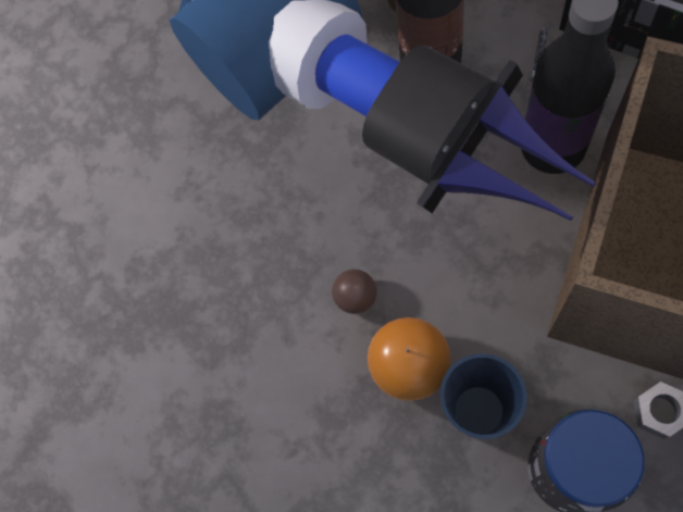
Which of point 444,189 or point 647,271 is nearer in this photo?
point 444,189

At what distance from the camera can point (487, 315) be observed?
2.604ft

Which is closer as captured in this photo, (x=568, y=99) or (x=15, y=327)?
(x=568, y=99)

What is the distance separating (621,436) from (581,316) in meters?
0.096

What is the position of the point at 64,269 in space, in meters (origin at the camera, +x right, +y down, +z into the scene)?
(-0.267, 0.013, 0.849)

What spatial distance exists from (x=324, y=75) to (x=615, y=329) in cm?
29.4

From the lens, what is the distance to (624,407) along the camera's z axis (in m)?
0.759

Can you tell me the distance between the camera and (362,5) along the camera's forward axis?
0.902 meters

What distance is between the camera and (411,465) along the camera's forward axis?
76.1cm

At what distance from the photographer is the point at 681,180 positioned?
81.0 centimetres

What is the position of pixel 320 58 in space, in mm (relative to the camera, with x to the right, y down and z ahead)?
(-15, -144, 648)

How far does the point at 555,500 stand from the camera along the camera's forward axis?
2.231ft

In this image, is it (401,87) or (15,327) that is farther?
(15,327)

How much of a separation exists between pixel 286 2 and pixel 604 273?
364 mm

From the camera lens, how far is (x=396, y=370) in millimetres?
726

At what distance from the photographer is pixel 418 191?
2.742ft

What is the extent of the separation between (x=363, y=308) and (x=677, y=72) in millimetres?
312
